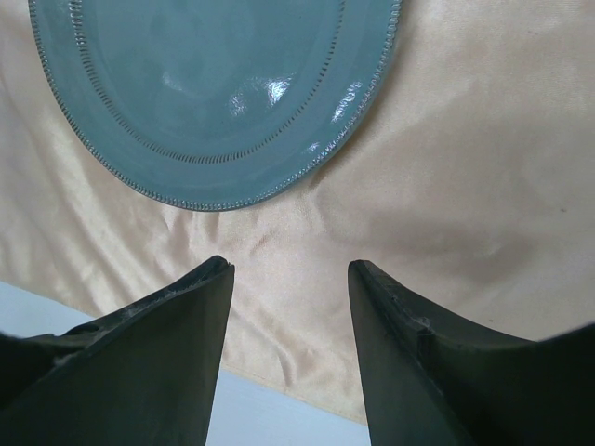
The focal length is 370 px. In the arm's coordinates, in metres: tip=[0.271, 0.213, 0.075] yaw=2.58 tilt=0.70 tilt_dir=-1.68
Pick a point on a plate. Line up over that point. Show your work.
Plate: at (209, 102)
Going straight down, the gripper lands at: (330, 225)
Gap right in the image ≈ -0.071 m
Gap up in the image ≈ 0.068 m
Image right, in the arm's axes = (cos(yaw), sin(yaw)) = (cos(2.58), sin(2.58)) = (-0.846, 0.533)
Image up, in the arm's axes = (-sin(yaw), cos(yaw)) = (-0.533, -0.846)
Move = gap right · image right + gap up · image up = -0.071 · (-0.846, 0.533) + 0.068 · (-0.533, -0.846) = (0.024, -0.095) m
Target = tip + move = (0.271, 0.213) + (0.024, -0.095) = (0.295, 0.118) m
Distance to move = √(0.024² + (-0.095)²) = 0.098 m
Already lined up (within 0.02 m)? 0.098 ≥ 0.02, so no
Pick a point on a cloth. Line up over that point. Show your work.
Cloth: at (459, 188)
Going straight down, the gripper lands at: (330, 225)
Gap right in the image ≈ 0.065 m
Gap up in the image ≈ 0.026 m
Image right, in the arm's axes = (cos(yaw), sin(yaw)) = (cos(2.58), sin(2.58)) = (-0.846, 0.533)
Image up, in the arm's axes = (-sin(yaw), cos(yaw)) = (-0.533, -0.846)
Move = gap right · image right + gap up · image up = 0.065 · (-0.846, 0.533) + 0.026 · (-0.533, -0.846) = (-0.069, 0.013) m
Target = tip + move = (0.271, 0.213) + (-0.069, 0.013) = (0.202, 0.226) m
Distance to move = √((-0.069)² + 0.013²) = 0.070 m
Already lined up (within 0.02 m)? 0.070 ≥ 0.02, so no
